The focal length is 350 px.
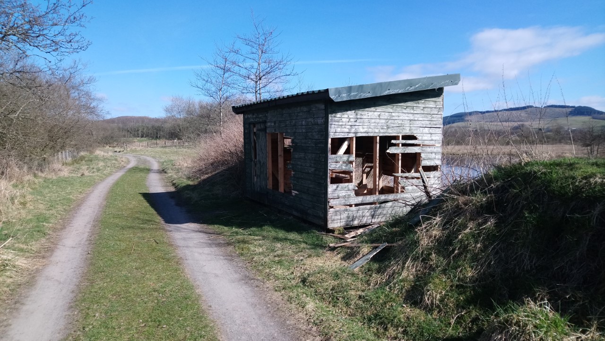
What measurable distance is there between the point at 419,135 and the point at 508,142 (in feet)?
10.5

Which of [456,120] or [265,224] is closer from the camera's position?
[456,120]

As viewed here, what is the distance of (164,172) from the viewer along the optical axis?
26406 millimetres

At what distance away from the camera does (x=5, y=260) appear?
255 inches

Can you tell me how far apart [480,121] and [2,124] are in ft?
53.4

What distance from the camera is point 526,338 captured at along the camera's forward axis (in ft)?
10.8

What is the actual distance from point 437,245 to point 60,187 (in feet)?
54.4

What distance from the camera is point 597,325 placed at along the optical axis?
3439 mm

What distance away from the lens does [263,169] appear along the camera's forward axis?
460 inches

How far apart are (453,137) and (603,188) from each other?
2.99 m

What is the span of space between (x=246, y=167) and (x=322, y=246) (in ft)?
20.8

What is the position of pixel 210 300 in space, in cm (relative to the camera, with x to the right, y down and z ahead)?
(-139, 195, 532)

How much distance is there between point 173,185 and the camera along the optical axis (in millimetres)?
19453

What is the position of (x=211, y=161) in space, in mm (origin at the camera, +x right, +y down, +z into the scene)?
(-5120, -521, 20031)

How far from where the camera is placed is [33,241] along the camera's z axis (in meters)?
8.17

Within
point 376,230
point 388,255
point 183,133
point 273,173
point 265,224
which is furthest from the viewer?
point 183,133

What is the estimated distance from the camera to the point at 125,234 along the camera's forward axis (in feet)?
29.5

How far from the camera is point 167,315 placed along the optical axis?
4816 millimetres

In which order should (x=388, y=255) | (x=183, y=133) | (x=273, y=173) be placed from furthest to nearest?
(x=183, y=133)
(x=273, y=173)
(x=388, y=255)

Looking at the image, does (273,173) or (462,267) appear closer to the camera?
(462,267)

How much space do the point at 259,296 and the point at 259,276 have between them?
83 cm

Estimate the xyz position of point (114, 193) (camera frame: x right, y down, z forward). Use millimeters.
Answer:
(-8248, 1027, 15547)

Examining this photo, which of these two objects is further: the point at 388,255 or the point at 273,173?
the point at 273,173
